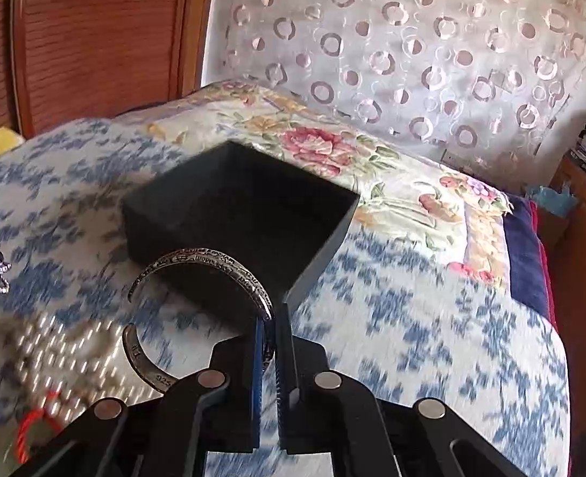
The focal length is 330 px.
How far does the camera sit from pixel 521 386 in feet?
0.67

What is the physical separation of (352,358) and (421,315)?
0.252 ft

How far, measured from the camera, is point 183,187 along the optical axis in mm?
248

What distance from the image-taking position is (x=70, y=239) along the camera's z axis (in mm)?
229

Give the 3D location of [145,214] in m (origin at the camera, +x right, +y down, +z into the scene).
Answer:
(-0.089, -0.014, 0.186)

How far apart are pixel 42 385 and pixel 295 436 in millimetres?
167

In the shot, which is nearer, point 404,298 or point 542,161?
point 404,298

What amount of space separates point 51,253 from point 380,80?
6.433 feet

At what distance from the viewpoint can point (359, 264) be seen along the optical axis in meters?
0.28

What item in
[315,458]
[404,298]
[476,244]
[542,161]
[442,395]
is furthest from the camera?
[542,161]

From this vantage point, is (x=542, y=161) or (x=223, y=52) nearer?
(x=542, y=161)

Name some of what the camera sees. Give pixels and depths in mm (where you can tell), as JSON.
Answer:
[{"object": "silver cuff bracelet", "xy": [206, 262]}, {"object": "open black box", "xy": [241, 214], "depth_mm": 285}, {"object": "wooden wardrobe", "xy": [1, 4]}, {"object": "red cord", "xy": [34, 424]}, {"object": "patterned curtain", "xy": [405, 30], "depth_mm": 1544}]

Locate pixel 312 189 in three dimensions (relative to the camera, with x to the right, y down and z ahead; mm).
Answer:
(16, -39, 266)

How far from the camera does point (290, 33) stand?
5.867 ft

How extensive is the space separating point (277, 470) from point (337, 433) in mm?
110

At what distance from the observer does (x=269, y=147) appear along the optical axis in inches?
40.80

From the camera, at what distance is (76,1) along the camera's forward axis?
1.999 feet

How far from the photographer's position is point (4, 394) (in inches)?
4.89
